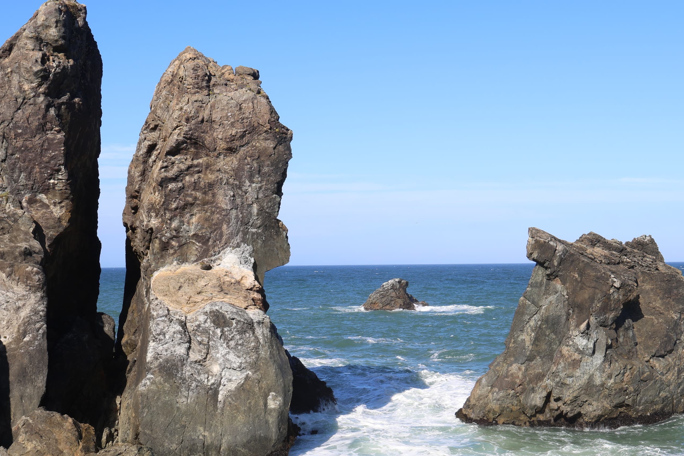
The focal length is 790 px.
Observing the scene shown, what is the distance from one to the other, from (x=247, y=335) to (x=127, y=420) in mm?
2711

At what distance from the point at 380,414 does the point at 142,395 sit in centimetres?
656

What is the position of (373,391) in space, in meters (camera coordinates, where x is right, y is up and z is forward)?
(0.84, -4.38, 20.91)

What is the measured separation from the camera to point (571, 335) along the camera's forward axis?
655 inches

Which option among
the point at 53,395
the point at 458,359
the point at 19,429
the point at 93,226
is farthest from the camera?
the point at 458,359

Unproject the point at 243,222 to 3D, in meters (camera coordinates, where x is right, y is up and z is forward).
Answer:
(-1.97, 0.11, 15.86)

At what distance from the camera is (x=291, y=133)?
1604 centimetres

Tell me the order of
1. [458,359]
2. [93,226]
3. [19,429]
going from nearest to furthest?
[19,429]
[93,226]
[458,359]

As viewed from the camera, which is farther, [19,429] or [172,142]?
[172,142]

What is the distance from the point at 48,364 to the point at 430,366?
13759mm

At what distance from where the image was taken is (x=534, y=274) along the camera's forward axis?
717 inches

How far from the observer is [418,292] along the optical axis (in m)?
74.3

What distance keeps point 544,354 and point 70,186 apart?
1060cm

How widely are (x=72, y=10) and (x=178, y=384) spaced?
8.35 m

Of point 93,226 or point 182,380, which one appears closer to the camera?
point 182,380

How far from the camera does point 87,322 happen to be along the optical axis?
17.3m

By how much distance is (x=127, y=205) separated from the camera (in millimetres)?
17381

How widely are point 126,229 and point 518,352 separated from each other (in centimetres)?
908

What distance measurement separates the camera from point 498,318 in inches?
1638

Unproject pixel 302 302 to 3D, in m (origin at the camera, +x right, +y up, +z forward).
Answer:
(-2.91, -5.55, 58.84)

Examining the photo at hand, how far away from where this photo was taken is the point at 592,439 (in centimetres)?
1567

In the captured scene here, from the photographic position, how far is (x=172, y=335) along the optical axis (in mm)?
14181
